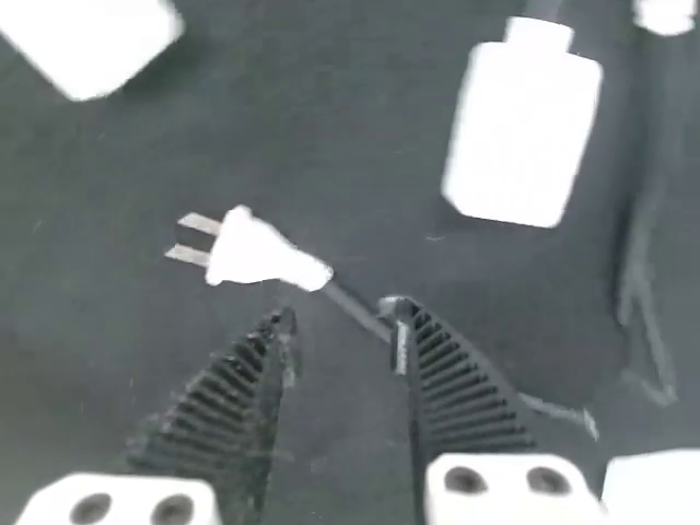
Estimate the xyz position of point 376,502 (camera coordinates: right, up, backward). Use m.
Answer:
(0.015, -0.114, -0.231)

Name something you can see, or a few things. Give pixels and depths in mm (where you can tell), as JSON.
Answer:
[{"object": "plug", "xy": [246, 253], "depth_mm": 172}, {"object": "cord", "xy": [353, 306]}]

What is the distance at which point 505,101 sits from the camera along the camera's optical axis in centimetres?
14.6

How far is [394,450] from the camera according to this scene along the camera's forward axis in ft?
0.714

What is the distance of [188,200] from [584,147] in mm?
130

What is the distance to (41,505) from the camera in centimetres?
7.0

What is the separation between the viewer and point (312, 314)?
0.185 meters

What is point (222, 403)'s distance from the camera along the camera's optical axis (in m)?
0.094

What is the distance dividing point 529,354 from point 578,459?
2.66 inches

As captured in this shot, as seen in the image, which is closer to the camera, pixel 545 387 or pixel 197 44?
pixel 197 44

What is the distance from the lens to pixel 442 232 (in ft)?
0.569

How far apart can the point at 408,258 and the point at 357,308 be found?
27 millimetres

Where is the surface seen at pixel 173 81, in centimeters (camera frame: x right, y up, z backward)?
(-5.0, 5.1, -14.7)

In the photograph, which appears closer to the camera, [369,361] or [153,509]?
[153,509]

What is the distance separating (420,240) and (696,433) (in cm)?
16.4

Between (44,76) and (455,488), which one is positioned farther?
(44,76)

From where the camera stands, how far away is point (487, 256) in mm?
178

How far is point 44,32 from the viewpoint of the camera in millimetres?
134
